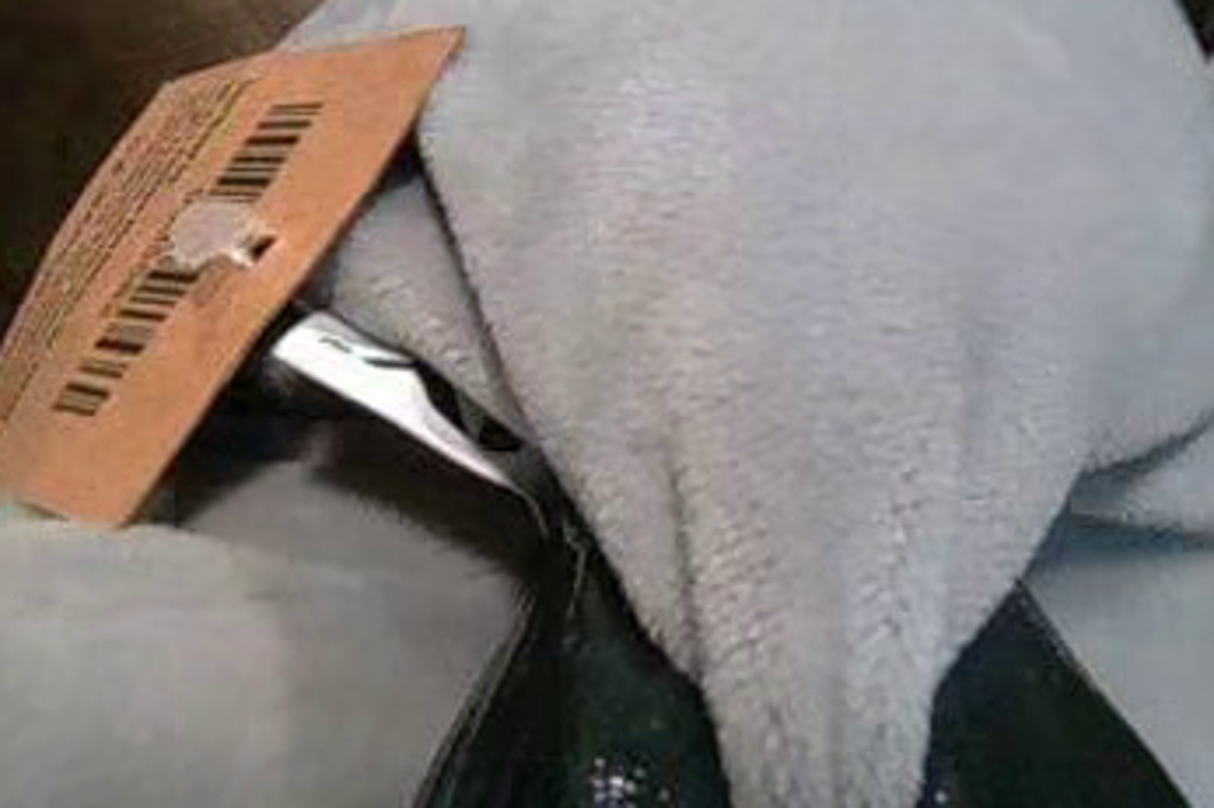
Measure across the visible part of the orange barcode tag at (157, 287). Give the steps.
True span ≈ 4.8 cm
Edge pixels: (7, 494), (333, 48)
Apparent span = √((333 - 7)² + (494 - 48)²) = 552 px
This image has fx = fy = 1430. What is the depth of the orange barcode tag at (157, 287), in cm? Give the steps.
Depth = focal length · true span / apparent span = 1430 · 4.8 / 552 = 12.4 cm
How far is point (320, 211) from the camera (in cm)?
11.5
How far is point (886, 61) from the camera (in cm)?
10.0
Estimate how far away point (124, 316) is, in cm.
12.8
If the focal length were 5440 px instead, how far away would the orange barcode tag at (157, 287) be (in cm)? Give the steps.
Depth = focal length · true span / apparent span = 5440 · 4.8 / 552 = 47.3 cm
